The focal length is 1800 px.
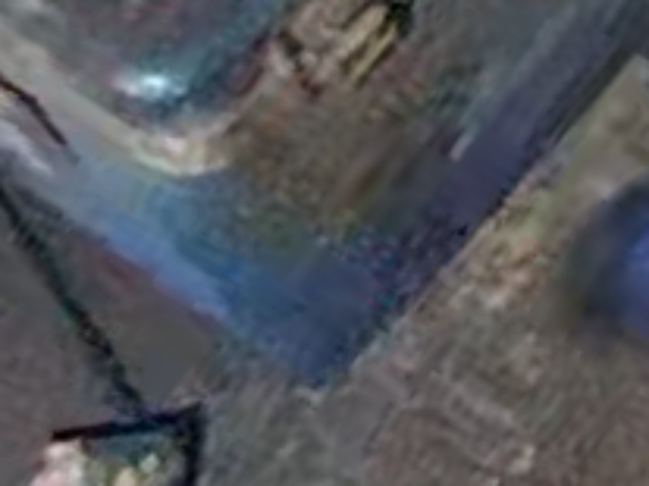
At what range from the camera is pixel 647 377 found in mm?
1089

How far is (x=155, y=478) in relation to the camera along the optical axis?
3.587 feet

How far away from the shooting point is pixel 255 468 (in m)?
1.096

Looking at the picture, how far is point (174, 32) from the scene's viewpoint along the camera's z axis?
0.780 m

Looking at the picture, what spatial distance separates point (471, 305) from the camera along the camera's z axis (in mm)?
1119

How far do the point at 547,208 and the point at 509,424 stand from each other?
0.140m

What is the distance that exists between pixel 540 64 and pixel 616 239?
0.398 ft

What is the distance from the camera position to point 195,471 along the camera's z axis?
3.601 feet

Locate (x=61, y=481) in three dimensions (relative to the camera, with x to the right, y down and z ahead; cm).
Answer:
(-15.0, 13.8, 108.3)

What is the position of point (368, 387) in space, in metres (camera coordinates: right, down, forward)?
(0.027, 0.088, 1.108)

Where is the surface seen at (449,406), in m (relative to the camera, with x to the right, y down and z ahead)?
(0.076, 0.099, 1.101)

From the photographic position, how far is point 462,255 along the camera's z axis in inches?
44.39

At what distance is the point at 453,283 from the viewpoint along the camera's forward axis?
3.684ft

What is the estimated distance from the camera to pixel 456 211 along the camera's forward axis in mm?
1138

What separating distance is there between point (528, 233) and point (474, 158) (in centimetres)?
6.1
